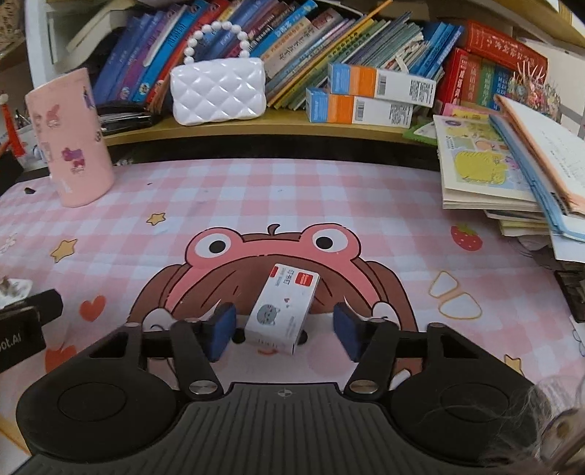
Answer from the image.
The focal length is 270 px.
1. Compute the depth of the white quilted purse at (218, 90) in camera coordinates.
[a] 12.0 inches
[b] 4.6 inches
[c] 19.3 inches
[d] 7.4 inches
a
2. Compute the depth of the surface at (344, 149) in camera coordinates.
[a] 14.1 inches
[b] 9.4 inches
a
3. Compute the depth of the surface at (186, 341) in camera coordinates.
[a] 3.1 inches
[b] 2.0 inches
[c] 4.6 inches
a
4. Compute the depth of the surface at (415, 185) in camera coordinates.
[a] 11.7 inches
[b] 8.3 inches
a
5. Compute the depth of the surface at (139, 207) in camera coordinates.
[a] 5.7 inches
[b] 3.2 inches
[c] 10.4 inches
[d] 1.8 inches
c
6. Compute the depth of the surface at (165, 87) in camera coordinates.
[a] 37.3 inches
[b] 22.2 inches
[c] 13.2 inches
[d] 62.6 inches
c
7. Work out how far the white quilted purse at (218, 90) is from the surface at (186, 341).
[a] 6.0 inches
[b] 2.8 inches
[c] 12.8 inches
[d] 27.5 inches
c
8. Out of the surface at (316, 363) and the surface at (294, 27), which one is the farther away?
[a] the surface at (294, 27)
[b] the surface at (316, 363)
a
